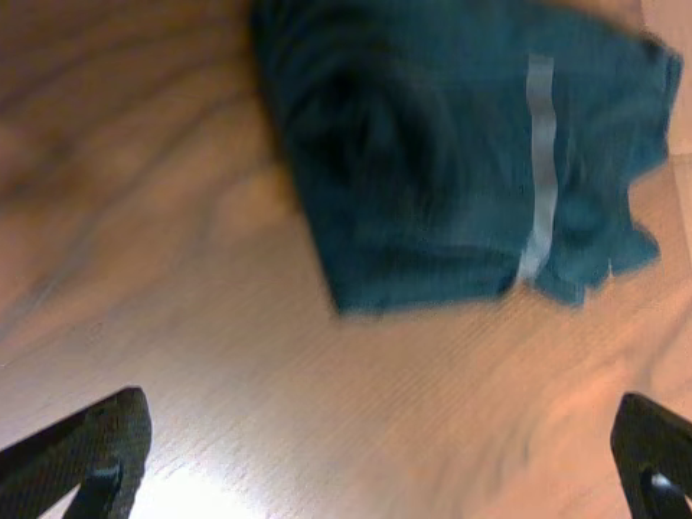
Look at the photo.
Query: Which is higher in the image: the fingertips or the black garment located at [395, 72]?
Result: The black garment located at [395, 72]
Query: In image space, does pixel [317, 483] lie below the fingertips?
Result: Yes
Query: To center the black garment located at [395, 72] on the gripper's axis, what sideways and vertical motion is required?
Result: Right 0.005 metres and up 0.061 metres
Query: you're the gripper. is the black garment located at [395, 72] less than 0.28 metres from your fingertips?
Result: Yes
